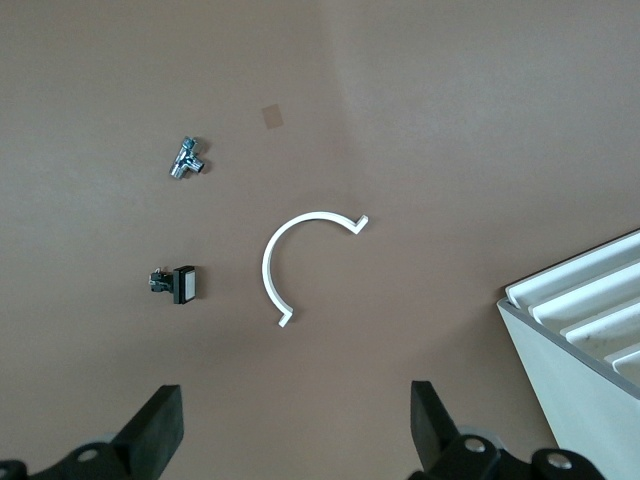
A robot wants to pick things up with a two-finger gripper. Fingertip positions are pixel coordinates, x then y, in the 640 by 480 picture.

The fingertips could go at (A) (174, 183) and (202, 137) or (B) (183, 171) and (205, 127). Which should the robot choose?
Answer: A

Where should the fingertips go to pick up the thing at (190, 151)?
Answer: [[173, 152], [210, 171]]

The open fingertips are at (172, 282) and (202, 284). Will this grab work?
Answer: Yes

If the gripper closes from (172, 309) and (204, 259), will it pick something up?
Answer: Yes

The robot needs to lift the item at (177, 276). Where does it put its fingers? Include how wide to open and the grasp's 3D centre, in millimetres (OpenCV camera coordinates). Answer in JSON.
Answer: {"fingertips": [[168, 281], [206, 285]], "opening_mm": 56, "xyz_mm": [-197, 56, 562]}

